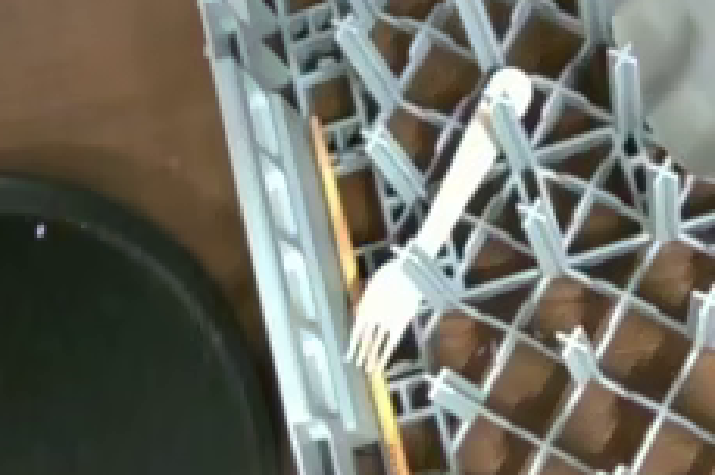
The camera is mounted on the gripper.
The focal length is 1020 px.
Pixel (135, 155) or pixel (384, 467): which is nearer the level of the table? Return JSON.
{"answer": "pixel (135, 155)"}
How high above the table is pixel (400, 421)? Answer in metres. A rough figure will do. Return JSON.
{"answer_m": 0.02}
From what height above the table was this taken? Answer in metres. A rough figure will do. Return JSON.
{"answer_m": 0.47}
